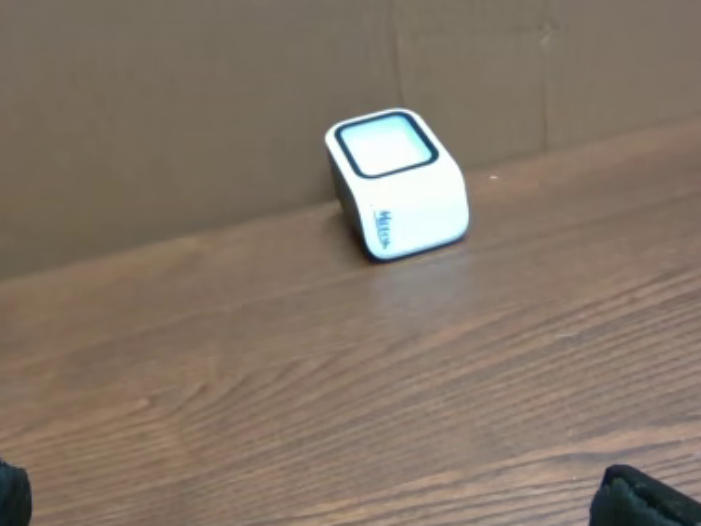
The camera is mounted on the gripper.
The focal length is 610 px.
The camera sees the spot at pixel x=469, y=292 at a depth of 17.4 in.
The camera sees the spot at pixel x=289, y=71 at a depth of 22.8 in.
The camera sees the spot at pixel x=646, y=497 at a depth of 3.3 in.
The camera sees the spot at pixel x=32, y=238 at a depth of 24.3 in.
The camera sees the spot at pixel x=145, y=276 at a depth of 21.7 in.
